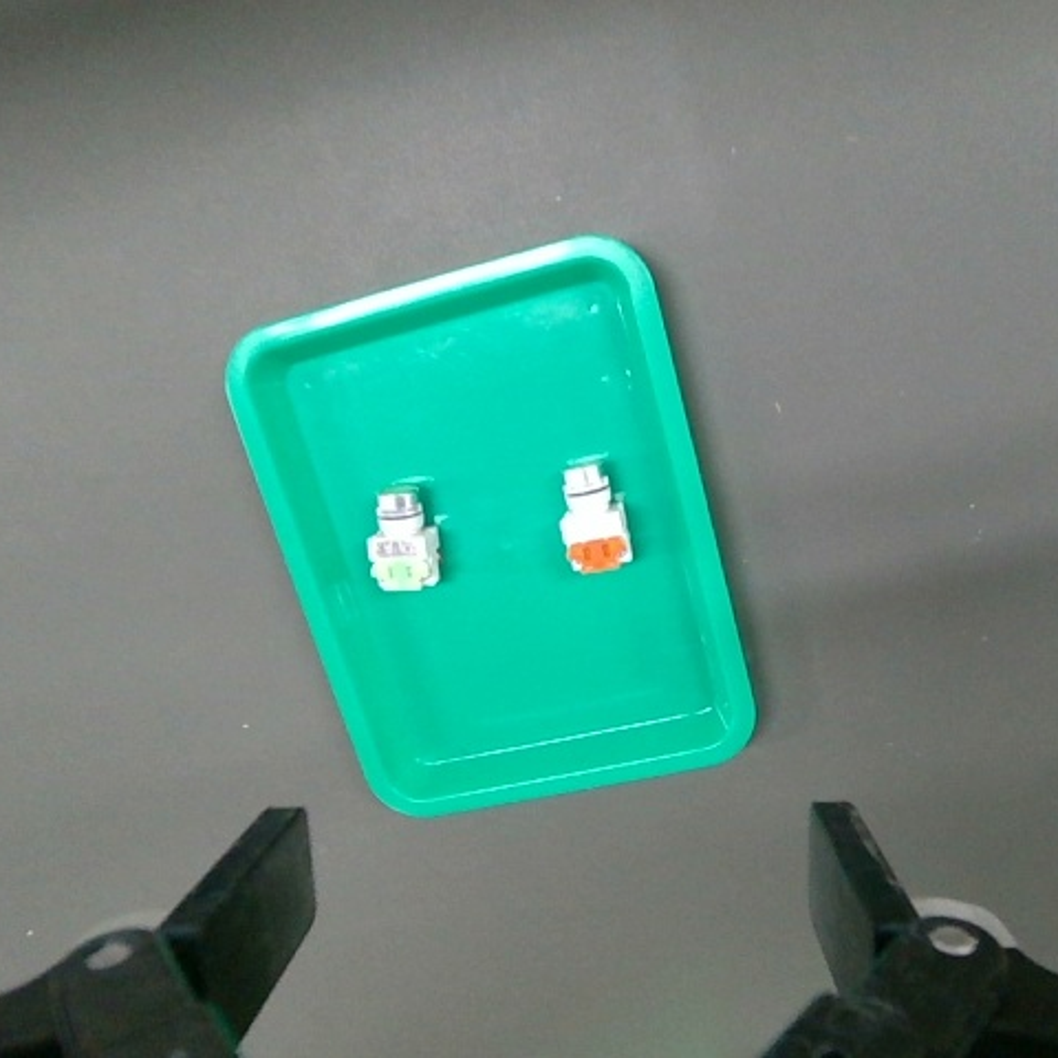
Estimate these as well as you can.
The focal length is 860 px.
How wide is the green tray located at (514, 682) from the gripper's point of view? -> 26.3 centimeters.
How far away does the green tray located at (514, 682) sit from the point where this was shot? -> 57.7 centimeters.
